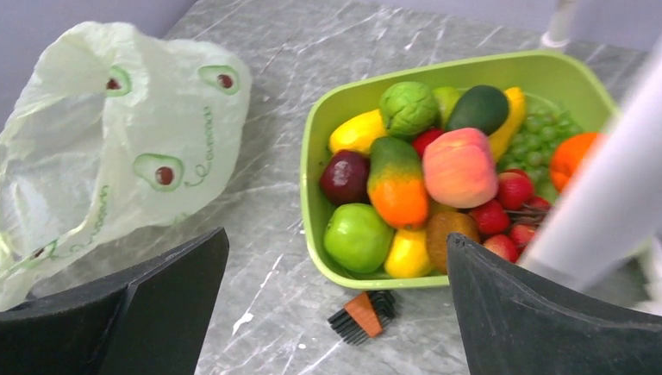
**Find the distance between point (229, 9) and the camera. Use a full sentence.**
Point (229, 9) is at a depth of 78.6 centimetres.

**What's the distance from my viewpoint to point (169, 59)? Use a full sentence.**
Along the camera's viewing axis, point (169, 59) is 46.6 centimetres out.

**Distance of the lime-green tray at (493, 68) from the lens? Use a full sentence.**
In camera coordinates, the lime-green tray at (493, 68) has a depth of 47.5 centimetres.

